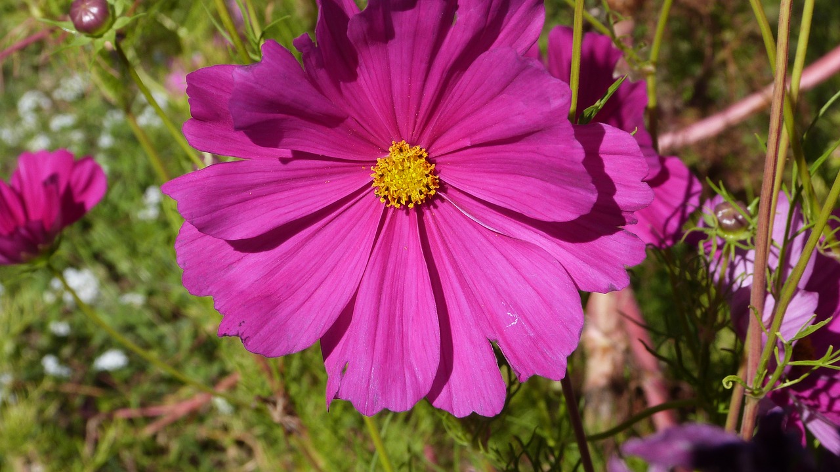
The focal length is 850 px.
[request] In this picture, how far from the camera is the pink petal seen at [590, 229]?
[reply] The depth is 15.2 centimetres.
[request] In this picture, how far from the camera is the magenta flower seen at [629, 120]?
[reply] The depth is 17.7 centimetres.
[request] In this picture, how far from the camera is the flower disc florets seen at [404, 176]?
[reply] The depth is 17.2 centimetres.
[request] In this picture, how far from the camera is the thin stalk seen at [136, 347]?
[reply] The depth is 23.0 centimetres.
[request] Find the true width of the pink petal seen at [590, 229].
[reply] 2.7 centimetres, roughly.
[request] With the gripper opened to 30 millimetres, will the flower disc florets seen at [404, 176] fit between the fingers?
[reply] Yes
